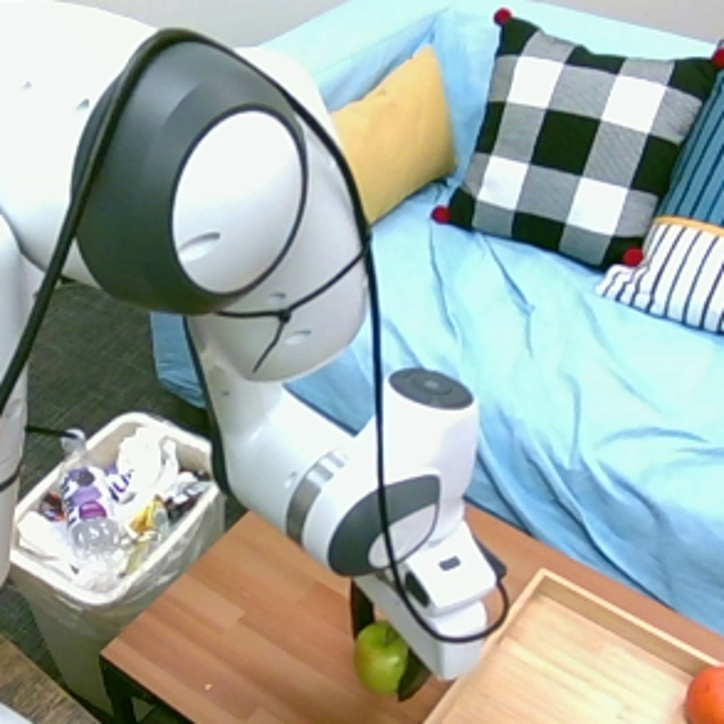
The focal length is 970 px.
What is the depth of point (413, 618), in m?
0.860
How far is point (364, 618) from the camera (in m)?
0.970
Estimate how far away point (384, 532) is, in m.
0.707
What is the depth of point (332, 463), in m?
0.729
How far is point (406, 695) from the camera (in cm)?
93.6
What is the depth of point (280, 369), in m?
0.563
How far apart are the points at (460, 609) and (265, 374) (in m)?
0.336
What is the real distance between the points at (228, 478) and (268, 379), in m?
0.201
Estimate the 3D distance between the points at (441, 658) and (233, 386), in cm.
31.3
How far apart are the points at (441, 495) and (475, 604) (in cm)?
13.2
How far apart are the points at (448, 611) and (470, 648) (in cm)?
4.4
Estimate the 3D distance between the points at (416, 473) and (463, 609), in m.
0.151
